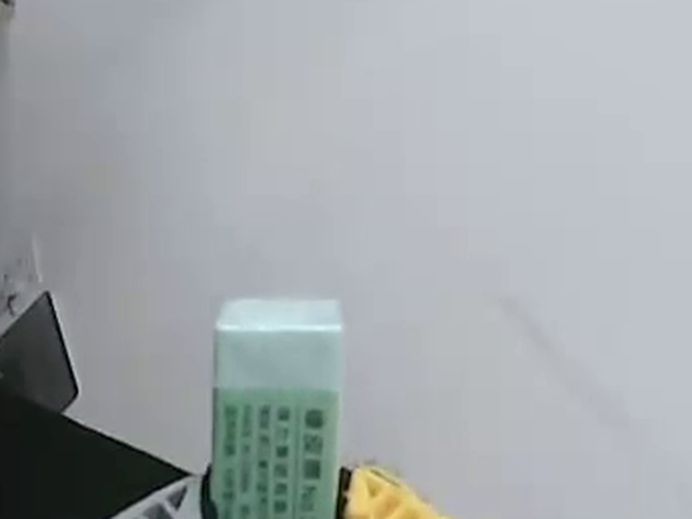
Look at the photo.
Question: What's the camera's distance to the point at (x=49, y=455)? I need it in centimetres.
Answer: around 51.2 centimetres

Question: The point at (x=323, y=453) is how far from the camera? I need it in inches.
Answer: around 4.9 inches

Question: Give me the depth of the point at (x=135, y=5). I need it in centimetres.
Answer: around 140.3 centimetres

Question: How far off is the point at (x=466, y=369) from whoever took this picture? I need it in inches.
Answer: around 33.8 inches

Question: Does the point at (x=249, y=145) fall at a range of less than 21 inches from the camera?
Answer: no

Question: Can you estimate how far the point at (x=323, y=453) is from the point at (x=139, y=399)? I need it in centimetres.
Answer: around 101.9 centimetres

